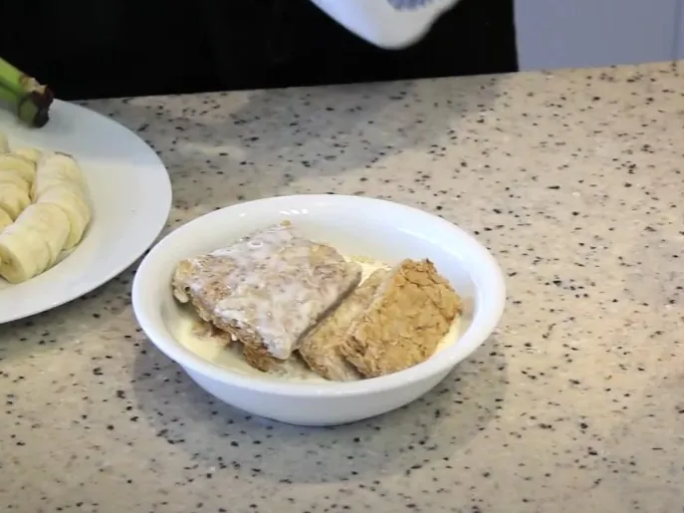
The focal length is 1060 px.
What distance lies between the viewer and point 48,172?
33.6 inches

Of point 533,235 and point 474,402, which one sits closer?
point 474,402

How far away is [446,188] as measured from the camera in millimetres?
908

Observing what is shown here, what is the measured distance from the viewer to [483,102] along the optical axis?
1.05 metres

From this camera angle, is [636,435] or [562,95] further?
[562,95]

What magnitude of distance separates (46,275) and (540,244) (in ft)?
1.23

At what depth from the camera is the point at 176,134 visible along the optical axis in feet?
3.30

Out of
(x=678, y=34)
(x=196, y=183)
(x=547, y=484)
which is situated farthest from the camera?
(x=678, y=34)

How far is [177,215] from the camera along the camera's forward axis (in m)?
0.88

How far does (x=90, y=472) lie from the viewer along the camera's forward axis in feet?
2.07

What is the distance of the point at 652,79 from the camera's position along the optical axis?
42.4 inches

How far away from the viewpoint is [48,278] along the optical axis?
76 cm

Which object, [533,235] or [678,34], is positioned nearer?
[533,235]

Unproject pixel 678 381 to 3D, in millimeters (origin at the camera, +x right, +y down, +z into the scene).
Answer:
(218, 81, 685)

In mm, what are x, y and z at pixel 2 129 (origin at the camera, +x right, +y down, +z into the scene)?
(-313, -116, 978)

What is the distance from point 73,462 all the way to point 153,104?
0.50 m

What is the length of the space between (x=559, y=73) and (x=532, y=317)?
423 mm

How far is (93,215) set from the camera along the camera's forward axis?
0.84 meters

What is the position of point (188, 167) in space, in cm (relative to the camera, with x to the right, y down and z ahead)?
(-14, -8, 95)

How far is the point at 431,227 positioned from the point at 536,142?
0.89ft

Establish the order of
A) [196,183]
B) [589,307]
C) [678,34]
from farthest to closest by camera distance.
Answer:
[678,34] > [196,183] > [589,307]

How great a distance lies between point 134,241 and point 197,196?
117 millimetres

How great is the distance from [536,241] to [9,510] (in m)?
0.44
